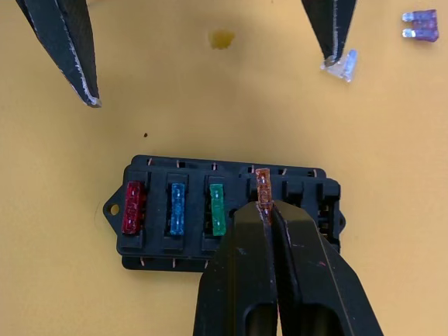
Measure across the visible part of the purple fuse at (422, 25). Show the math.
True span: about 1.6 cm
Opposite edges: (407, 27), (437, 25)
Span in the image = sqrt((437 - 407)^2 + (27 - 25)^2) = 30 px
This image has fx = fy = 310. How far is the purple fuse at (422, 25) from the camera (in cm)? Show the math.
Depth = focal length * true span / span in the image = 310 * 1.6 / 30 = 16.5 cm
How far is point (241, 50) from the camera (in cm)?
15.9
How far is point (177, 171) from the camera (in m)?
0.124
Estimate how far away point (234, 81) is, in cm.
15.6
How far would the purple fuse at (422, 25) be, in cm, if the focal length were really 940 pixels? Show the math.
Depth = focal length * true span / span in the image = 940 * 1.6 / 30 = 50.1 cm
